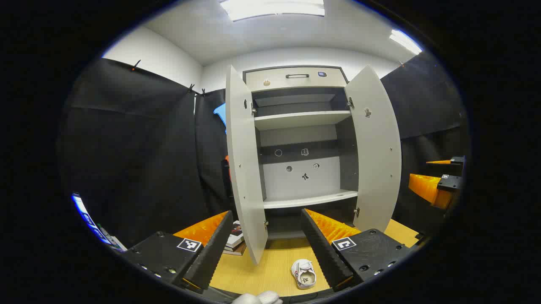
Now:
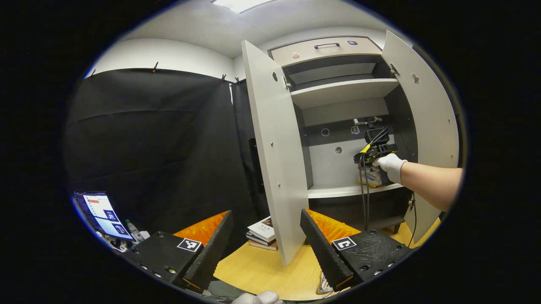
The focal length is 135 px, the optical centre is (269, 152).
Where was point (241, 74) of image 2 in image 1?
[209, 86]
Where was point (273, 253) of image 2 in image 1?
[239, 257]
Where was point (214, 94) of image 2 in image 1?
[179, 103]
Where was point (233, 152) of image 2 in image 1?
[190, 164]
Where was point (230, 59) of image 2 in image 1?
[201, 66]
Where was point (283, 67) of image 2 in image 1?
[252, 92]
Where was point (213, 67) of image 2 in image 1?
[184, 74]
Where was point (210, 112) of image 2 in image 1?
[173, 121]
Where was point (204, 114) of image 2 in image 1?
[168, 123]
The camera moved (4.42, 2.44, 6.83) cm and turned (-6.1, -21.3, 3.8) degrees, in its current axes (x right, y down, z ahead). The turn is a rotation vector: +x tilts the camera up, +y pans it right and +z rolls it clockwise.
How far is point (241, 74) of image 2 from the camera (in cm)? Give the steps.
Match in image 1: (209, 86)
Lens distortion: too large to triangulate
Depth ≈ 151.8 cm
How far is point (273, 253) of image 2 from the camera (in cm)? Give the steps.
Match in image 1: (239, 257)
Lens distortion: too large to triangulate
Depth ≈ 46.1 cm
